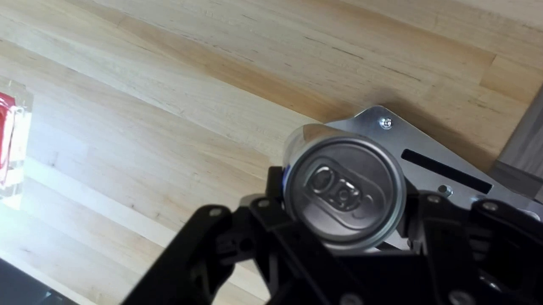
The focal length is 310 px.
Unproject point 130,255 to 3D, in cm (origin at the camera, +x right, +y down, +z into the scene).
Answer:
(-22.9, 16.5, 50.0)

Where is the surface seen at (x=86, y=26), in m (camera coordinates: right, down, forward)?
(-0.261, -0.179, 0.437)

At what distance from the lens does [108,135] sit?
465mm

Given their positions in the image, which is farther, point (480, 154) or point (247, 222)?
point (480, 154)

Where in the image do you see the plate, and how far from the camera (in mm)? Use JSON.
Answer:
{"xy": [396, 140], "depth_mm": 351}

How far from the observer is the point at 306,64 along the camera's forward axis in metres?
0.375

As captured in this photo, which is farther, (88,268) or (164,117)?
(88,268)

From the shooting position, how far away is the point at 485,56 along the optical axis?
0.330 meters

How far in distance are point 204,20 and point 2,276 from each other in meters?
0.613

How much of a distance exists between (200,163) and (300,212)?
0.311 metres

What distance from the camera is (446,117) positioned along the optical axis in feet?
1.151

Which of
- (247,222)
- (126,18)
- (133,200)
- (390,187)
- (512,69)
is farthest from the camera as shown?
(133,200)

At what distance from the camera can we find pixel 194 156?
0.438 m

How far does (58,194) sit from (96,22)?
0.929ft

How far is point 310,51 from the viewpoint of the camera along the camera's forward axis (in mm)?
371

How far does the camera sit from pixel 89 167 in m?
0.486

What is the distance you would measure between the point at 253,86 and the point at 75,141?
0.300 meters

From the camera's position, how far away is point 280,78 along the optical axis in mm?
386
